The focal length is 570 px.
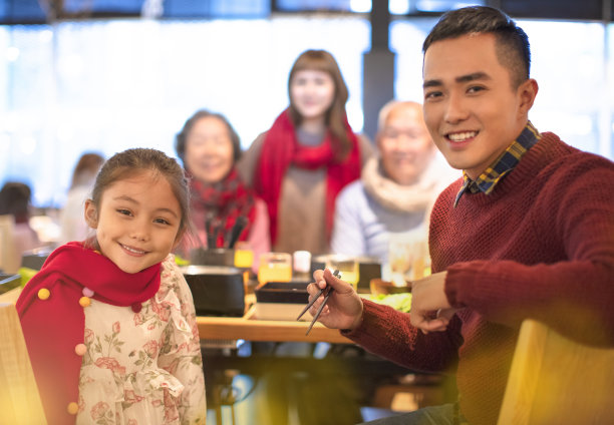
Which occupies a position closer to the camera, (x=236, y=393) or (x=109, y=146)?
(x=236, y=393)

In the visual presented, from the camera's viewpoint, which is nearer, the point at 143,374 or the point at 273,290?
the point at 143,374

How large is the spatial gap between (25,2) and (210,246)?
193 inches

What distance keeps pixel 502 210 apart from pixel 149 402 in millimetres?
770

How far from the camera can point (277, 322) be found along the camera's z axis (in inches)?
59.6

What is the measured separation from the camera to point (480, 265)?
856 millimetres

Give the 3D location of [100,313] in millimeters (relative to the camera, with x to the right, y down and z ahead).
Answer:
(-412, 201, 1143)

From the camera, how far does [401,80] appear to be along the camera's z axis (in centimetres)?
528

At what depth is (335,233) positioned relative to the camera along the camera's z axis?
9.90ft

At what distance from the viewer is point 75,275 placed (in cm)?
112

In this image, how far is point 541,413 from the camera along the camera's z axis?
2.55 feet

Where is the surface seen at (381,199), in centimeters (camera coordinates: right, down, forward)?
(38, -6, 294)

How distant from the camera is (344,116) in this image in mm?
3207

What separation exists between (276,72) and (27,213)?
2.60m

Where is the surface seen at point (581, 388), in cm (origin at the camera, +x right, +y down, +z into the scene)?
(37, 24, 77)

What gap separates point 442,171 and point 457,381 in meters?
2.08

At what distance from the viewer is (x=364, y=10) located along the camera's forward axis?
5250 mm

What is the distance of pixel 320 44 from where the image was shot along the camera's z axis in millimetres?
5367

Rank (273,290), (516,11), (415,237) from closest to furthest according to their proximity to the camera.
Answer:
(273,290), (415,237), (516,11)

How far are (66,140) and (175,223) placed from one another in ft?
16.5

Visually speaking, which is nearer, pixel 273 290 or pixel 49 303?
pixel 49 303

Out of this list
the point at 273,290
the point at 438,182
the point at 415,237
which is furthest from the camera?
the point at 438,182

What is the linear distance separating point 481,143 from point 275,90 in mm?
4489
